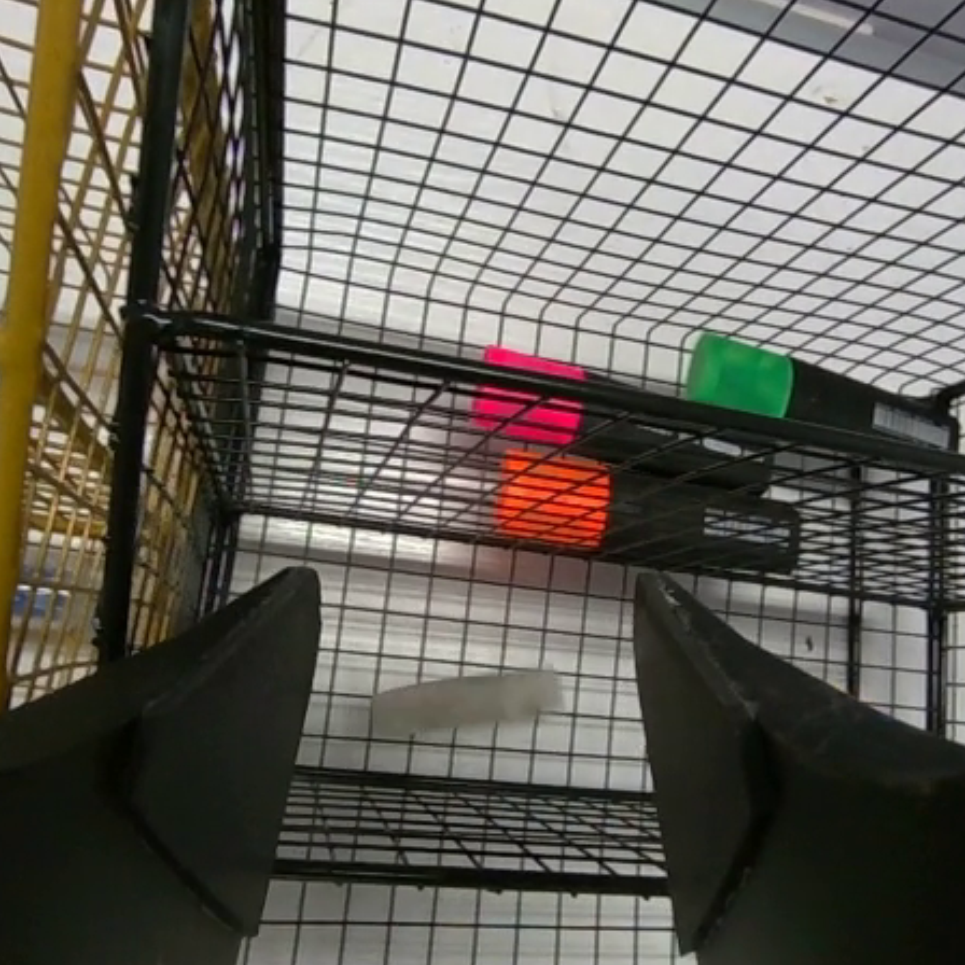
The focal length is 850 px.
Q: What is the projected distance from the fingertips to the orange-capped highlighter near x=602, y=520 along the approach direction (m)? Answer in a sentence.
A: To be level with the orange-capped highlighter near x=602, y=520, the gripper must still advance 0.078 m.
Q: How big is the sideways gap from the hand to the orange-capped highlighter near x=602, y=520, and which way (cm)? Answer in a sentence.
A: The left-right offset of the orange-capped highlighter near x=602, y=520 with respect to the end effector is 3.5 cm right.
